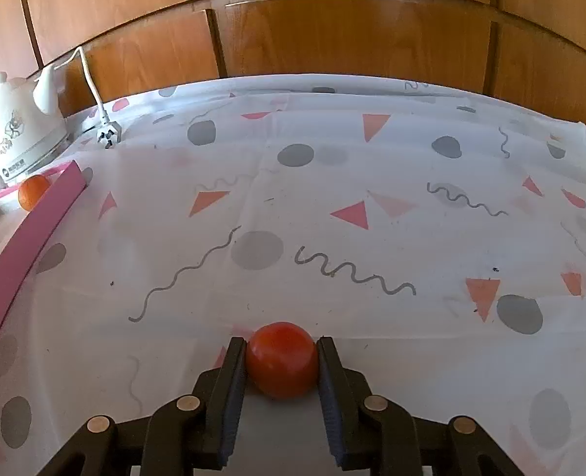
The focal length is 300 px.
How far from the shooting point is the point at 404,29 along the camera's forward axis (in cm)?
30.9

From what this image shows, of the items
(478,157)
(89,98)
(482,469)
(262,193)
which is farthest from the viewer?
(89,98)

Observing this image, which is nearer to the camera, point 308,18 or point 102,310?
point 102,310

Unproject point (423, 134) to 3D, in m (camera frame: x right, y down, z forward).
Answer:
(0.120, -0.098, 0.247)

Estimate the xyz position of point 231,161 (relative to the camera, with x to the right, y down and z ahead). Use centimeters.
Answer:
(-5.2, -6.6, 25.1)

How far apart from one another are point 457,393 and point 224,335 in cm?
10.8

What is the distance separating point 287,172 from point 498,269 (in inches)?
6.60

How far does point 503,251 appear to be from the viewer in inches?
6.28

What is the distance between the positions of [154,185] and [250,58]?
260 mm

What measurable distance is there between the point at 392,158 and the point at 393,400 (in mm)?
196

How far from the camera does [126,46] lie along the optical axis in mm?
354

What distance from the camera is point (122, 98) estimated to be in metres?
0.385

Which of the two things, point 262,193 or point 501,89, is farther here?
point 501,89

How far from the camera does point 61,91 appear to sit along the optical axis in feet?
1.317

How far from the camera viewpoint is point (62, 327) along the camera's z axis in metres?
0.131

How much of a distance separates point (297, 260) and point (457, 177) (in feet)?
0.517

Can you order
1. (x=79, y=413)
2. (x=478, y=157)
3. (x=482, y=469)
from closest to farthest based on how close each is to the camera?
(x=482, y=469), (x=79, y=413), (x=478, y=157)

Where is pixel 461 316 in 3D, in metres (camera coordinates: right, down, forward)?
(0.085, 0.037, 0.130)

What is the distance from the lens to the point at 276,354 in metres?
0.103

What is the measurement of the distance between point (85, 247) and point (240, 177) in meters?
0.131

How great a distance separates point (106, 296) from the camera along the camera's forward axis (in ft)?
0.486

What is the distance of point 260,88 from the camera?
373 mm
